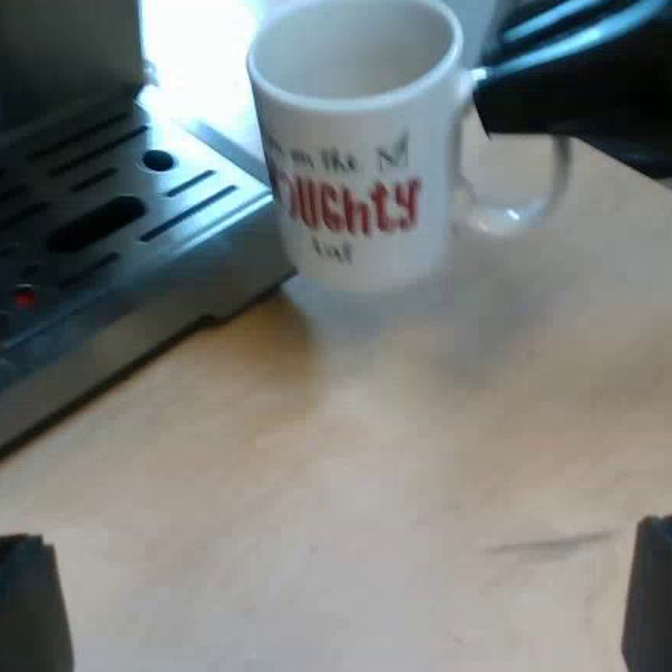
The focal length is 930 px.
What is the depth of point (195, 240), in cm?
44.4
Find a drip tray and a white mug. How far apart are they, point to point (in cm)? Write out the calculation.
Drip tray: at (115, 234), depth ~ 43.8 cm
White mug: at (362, 155), depth ~ 33.4 cm
Gap in the image plane ~ 11.1 cm
Depth gap = 43.8 - 33.4 = 10.4 cm
Straight-line distance = sqrt(gap in the image plane**2 + depth gap**2) = sqrt(11.1**2 + 10.4**2) = 15.2 cm
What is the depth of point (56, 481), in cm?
40.8
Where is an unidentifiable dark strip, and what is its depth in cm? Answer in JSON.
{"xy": [201, 206], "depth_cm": 46.1}
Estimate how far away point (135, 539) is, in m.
0.40
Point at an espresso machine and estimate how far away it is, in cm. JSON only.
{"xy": [22, 229], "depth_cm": 43.0}
